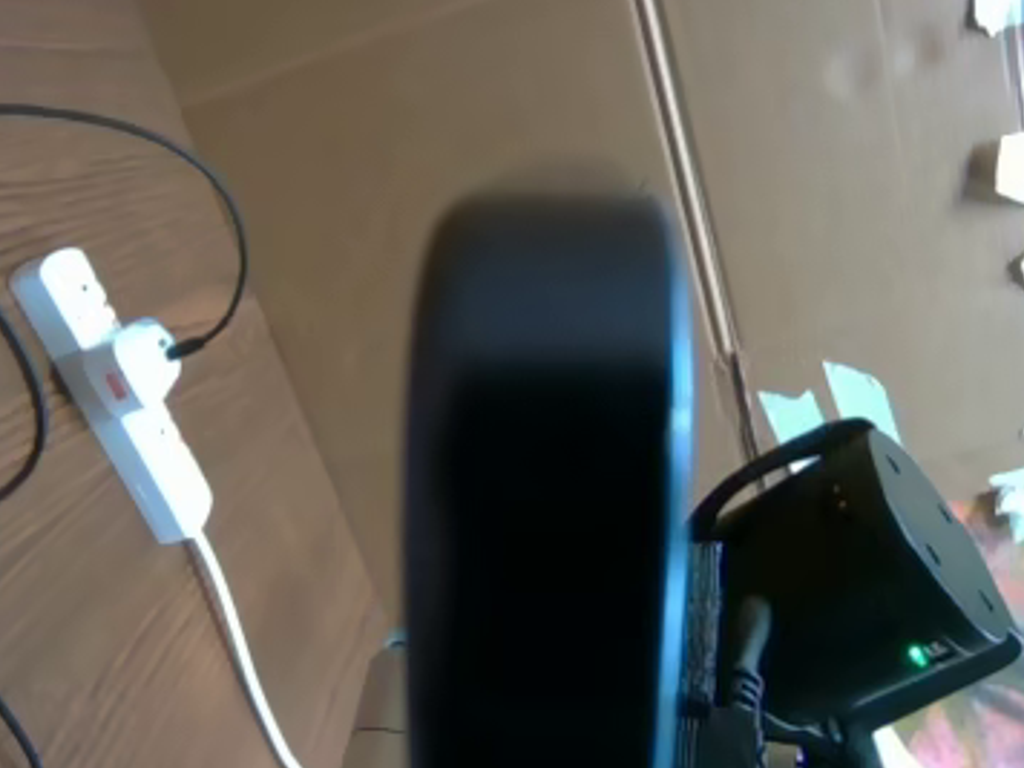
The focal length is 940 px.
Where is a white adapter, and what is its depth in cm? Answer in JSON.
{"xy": [116, 369], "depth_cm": 57.7}
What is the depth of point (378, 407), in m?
0.99
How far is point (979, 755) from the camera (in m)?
1.13
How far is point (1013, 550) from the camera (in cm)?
101.8
